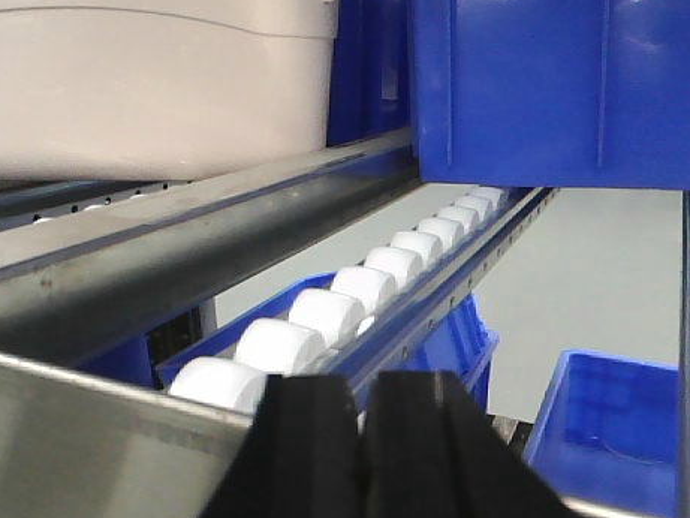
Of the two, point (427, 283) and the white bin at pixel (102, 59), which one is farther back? The white bin at pixel (102, 59)
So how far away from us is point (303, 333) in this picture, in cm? Approximately 25.8 cm
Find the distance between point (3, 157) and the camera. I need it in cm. Approximately 46.7 cm
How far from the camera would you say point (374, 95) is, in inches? Approximately 26.7 in
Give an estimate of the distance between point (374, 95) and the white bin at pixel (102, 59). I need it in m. Approximately 0.291 m
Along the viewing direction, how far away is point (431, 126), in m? Approximately 0.531 m
